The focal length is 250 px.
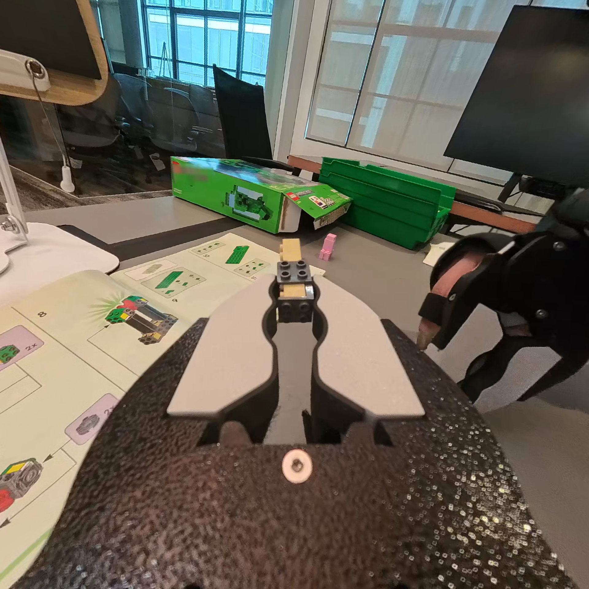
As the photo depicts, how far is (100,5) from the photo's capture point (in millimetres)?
4311

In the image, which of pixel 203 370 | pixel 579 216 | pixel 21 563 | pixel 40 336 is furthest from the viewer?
pixel 40 336

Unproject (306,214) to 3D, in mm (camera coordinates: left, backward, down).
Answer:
(-25, -502, -162)

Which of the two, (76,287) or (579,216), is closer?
(579,216)

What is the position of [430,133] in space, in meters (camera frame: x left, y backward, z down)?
(-1.832, -3.335, -2.167)

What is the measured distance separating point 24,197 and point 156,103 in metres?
1.864

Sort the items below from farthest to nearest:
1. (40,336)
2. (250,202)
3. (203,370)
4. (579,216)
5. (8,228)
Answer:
(250,202)
(8,228)
(40,336)
(579,216)
(203,370)

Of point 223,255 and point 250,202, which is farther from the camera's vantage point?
point 250,202

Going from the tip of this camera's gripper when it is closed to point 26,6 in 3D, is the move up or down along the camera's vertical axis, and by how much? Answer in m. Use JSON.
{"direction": "up", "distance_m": 0.218}

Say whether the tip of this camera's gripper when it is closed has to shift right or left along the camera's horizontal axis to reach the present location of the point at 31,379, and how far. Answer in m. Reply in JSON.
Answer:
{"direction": "left", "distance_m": 0.168}

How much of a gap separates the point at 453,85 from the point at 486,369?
430.6cm

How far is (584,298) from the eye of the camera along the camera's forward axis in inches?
6.00

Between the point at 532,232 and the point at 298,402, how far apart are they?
0.632 ft

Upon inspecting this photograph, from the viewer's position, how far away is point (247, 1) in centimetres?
362.1

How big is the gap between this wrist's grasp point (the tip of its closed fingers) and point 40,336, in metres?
0.193

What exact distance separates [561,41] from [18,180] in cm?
436.6

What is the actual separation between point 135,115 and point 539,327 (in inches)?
152.51

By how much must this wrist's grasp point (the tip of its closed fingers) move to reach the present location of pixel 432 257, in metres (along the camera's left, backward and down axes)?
(-0.284, -0.363, -0.068)

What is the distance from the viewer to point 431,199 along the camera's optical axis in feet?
1.579

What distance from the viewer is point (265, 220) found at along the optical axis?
1.482ft

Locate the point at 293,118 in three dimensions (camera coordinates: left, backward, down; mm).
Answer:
(22, -3929, -2792)

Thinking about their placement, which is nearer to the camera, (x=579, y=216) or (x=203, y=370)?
(x=203, y=370)

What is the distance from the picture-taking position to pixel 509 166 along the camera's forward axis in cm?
208.3

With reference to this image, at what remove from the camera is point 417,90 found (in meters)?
3.226

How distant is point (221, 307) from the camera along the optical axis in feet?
0.330

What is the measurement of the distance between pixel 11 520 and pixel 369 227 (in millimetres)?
617

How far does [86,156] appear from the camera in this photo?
88.57 inches
